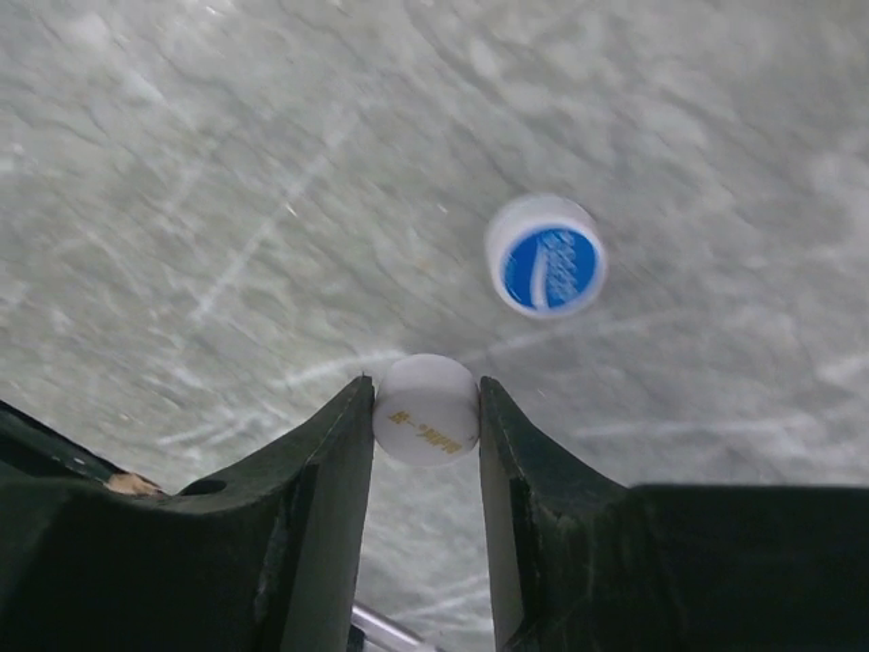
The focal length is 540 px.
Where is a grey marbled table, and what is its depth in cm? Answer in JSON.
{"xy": [204, 163], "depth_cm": 13.8}
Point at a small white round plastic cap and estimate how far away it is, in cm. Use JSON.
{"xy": [428, 416], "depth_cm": 14.0}
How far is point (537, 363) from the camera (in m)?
0.172
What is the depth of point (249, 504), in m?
0.064
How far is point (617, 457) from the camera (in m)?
0.195
